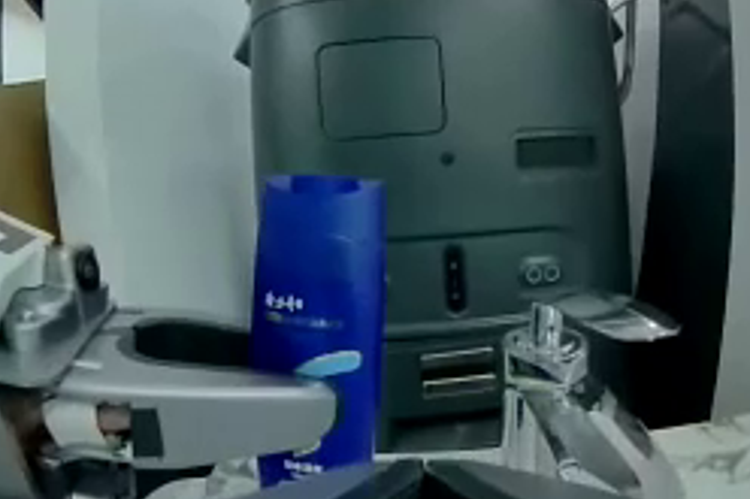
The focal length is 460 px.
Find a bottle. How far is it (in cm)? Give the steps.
Pixel: (316, 294)
Edge pixels: (252, 329), (382, 329)
Span in the image = 382 - 252 = 130 px
Real span ~ 5.2 cm
Distance = focal length * real span / span in the image = 460 * 5.2 / 130 = 18.4 cm
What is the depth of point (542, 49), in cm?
55.6
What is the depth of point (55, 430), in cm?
13.0
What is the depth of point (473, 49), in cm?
54.7
